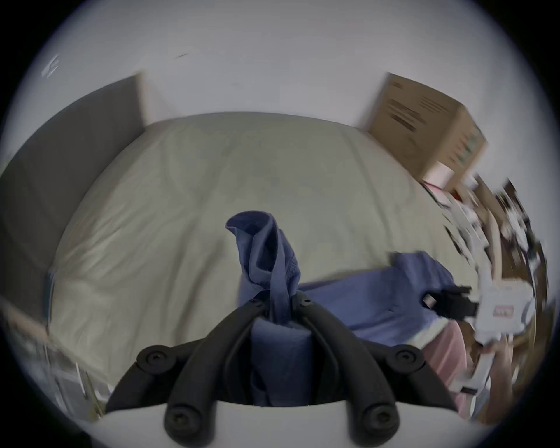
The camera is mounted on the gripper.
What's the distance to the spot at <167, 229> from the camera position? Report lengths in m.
0.303 m
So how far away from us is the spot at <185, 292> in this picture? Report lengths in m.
0.235 m
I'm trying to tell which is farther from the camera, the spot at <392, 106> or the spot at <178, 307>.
the spot at <392, 106>
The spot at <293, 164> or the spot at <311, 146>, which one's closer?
the spot at <293, 164>
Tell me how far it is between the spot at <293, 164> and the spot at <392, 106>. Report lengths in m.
0.876 m
